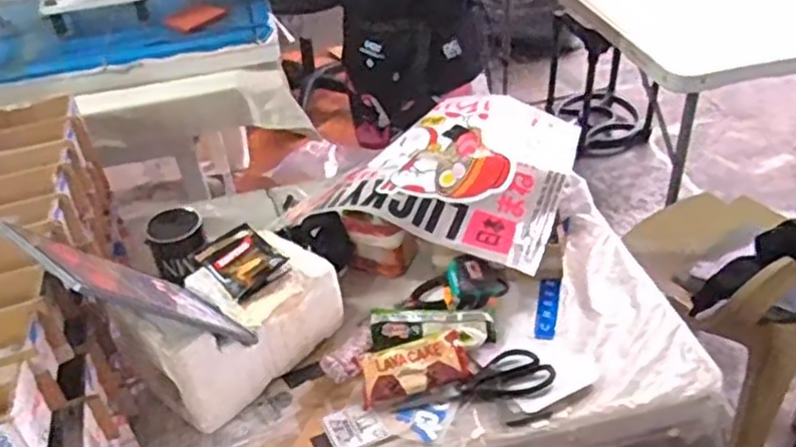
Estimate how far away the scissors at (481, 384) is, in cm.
85.8
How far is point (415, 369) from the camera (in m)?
0.861
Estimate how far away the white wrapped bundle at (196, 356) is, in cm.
89.2
